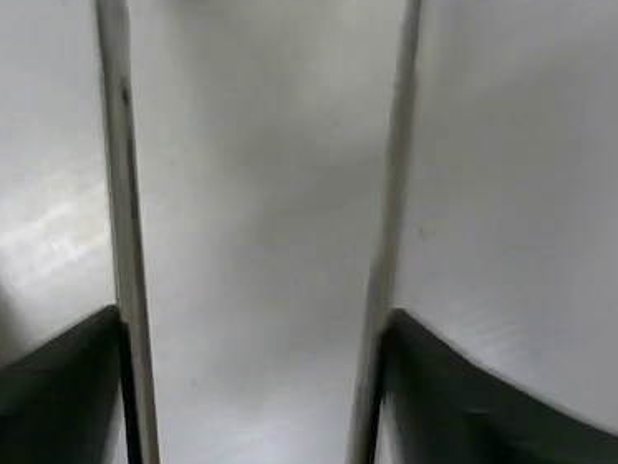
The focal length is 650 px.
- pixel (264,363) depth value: 21.7cm
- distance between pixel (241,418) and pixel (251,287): 4.5cm
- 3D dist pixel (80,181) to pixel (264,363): 8.5cm
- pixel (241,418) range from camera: 21.9cm
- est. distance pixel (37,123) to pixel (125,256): 5.1cm
